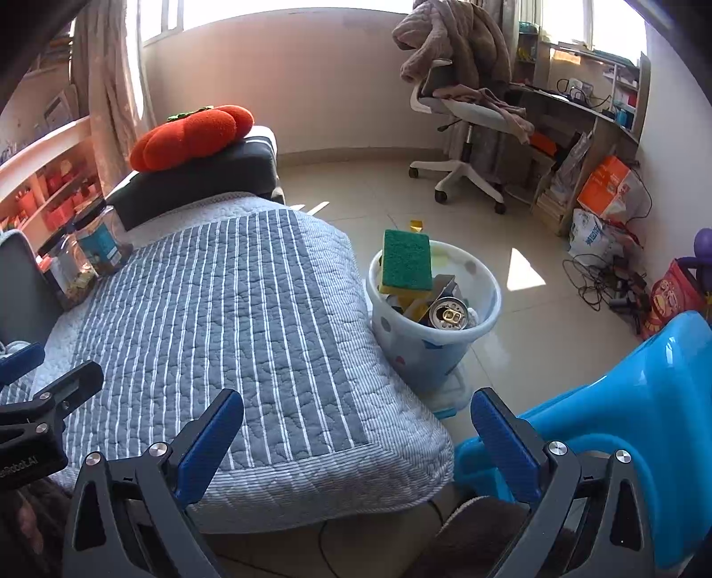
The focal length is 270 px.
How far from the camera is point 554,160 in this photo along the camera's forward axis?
104.7 cm

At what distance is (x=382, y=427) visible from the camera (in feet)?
0.872

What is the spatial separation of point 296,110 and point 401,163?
2.429 ft

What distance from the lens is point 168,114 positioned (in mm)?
987

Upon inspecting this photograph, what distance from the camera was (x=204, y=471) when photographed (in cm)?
6.9

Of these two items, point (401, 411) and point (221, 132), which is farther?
point (221, 132)

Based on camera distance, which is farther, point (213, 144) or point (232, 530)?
point (213, 144)

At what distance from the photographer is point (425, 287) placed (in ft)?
1.013

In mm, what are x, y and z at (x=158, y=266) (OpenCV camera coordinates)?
(-391, -90, 429)

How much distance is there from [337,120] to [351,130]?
0.113m

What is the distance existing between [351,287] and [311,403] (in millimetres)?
189

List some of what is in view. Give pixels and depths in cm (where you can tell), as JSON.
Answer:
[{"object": "white trash bin", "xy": [426, 351], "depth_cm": 33.4}, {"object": "office chair", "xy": [486, 117], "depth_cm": 81.3}, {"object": "drink can", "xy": [450, 313], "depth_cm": 31.7}, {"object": "blue plastic chair", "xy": [623, 413]}]

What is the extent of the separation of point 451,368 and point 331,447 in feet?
0.744

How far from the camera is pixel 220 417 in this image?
0.087m

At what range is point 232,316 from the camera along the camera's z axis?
36.0cm

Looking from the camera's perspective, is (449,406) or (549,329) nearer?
(449,406)

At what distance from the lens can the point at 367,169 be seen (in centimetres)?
143.1

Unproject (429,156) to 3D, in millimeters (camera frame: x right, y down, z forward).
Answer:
(494, -1074, 1615)
